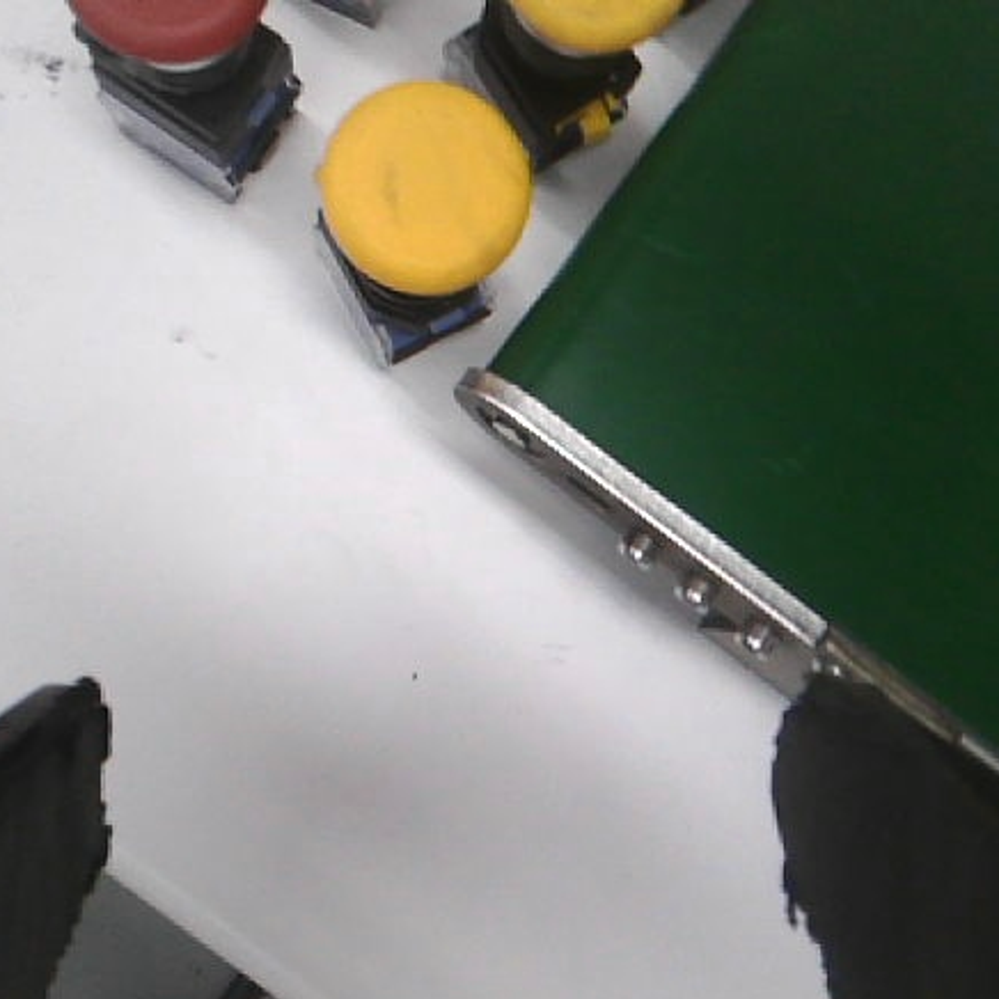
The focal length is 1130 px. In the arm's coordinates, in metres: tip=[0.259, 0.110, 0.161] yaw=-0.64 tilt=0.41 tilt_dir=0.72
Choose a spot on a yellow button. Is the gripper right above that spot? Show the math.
Yellow button: at (427, 166)
Spot straight below the gripper: (372, 668)
Gap right in the picture: about 0.003 m
Gap up in the picture: about 0.097 m
Picture right, in the arm's axes = (cos(yaw), sin(yaw)) = (cos(-0.64), sin(-0.64)) = (0.802, -0.597)
Picture up, in the arm's axes = (-sin(yaw), cos(yaw)) = (0.597, 0.802)
Move = gap right * picture right + gap up * picture up = 0.003 * (0.802, -0.597) + 0.097 * (0.597, 0.802) = (0.060, 0.076) m
Target = tip + move = (0.259, 0.110) + (0.060, 0.076) = (0.319, 0.186) m
Distance to move = sqrt(0.060^2 + 0.076^2) = 0.097 m
Lined up (within 0.02 m)? 0.097 >= 0.02, so no
